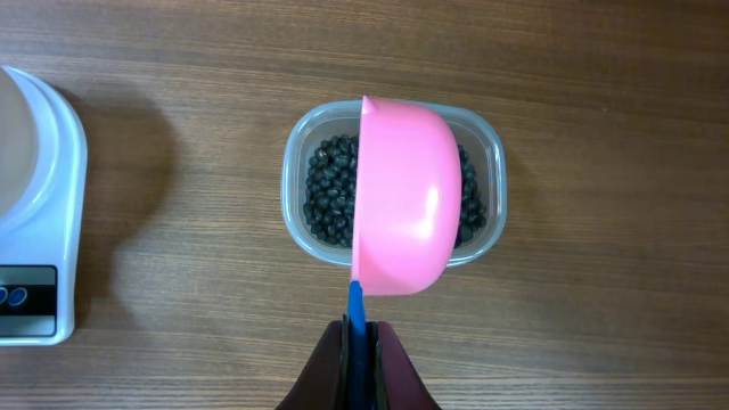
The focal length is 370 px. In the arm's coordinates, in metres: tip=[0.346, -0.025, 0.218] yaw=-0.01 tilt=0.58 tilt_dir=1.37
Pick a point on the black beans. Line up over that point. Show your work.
Black beans: at (328, 196)
Spot straight below the gripper: (329, 280)
Offset right in the image ~ -0.004 m
Offset up in the image ~ 0.067 m
Image right, in the arm's axes = (cos(yaw), sin(yaw)) = (cos(-0.01), sin(-0.01)) = (1.000, -0.010)
Image up, in the arm's axes = (-sin(yaw), cos(yaw)) = (0.010, 1.000)
Move = offset right * image right + offset up * image up = -0.004 * (1.000, -0.010) + 0.067 * (0.010, 1.000) = (-0.003, 0.067) m
Goal = tip + move = (0.346, -0.025) + (-0.003, 0.067) = (0.343, 0.042) m
Distance to move = sqrt((-0.003)**2 + 0.067**2) = 0.067 m
Already lined up (within 0.02 m)? 0.067 >= 0.02, so no
